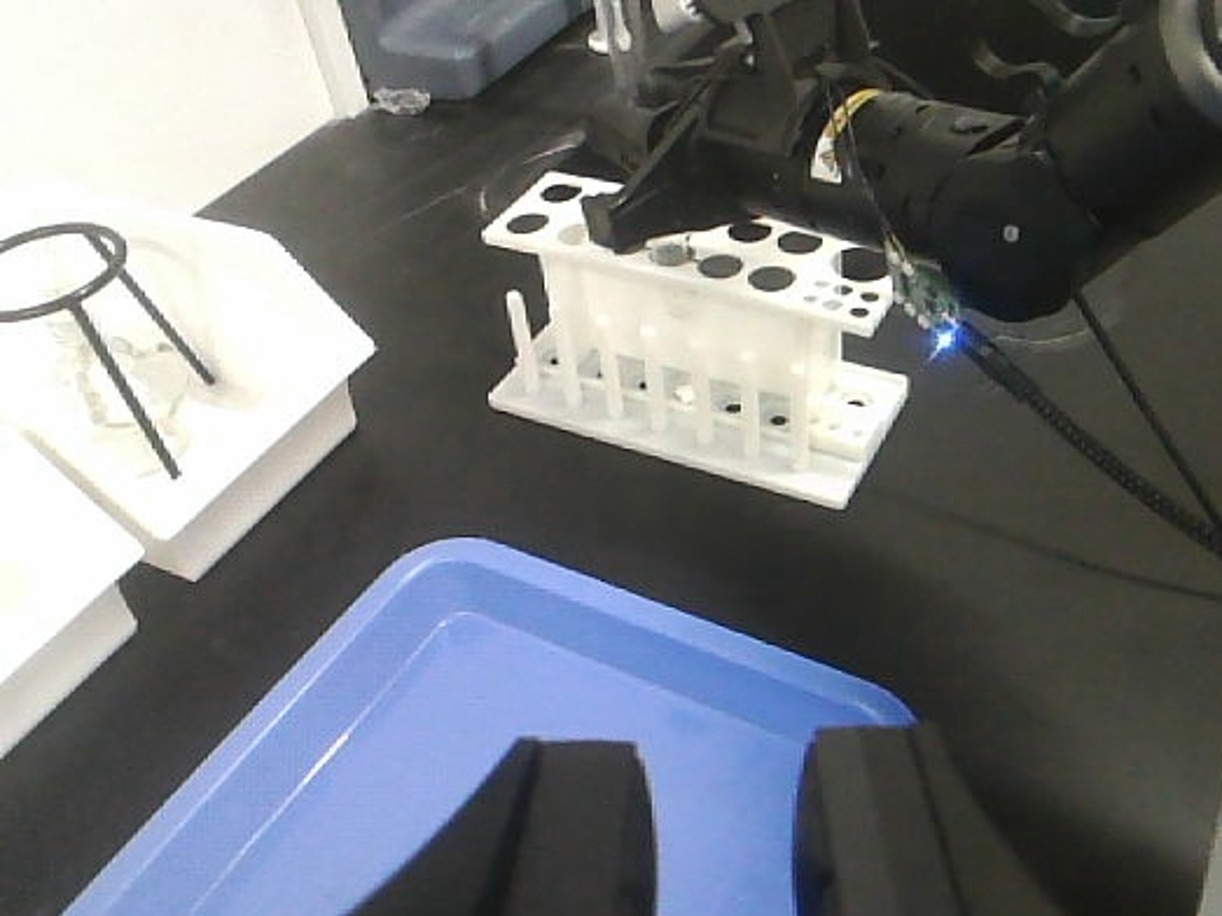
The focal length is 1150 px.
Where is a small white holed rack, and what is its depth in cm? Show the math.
Location: (688, 349)
Opposite edges: (547, 293), (905, 393)
Size in pixels = sqrt((905 - 547)^2 + (393 - 293)^2) = 372 px
Actual size: about 20.1 cm
Depth = focal length * actual size / size in pixels = 1150 * 20.1 / 372 = 62.1 cm
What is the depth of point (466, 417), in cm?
65.0
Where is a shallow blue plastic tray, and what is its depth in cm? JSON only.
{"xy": [475, 648], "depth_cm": 53.0}
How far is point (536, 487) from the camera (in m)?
0.606
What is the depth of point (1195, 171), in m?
0.347
